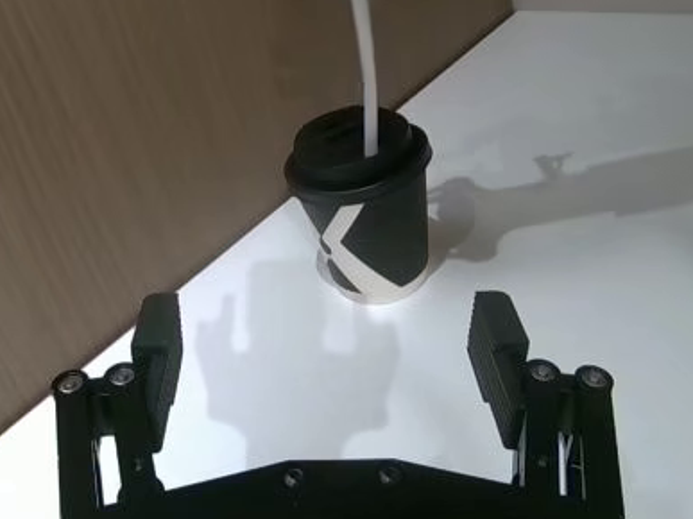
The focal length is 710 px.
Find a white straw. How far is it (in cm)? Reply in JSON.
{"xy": [371, 131], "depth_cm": 41.0}
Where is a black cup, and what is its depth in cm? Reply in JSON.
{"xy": [364, 203], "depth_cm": 40.4}
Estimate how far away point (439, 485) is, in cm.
12.6
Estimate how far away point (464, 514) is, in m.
0.120
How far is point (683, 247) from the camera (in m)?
0.434
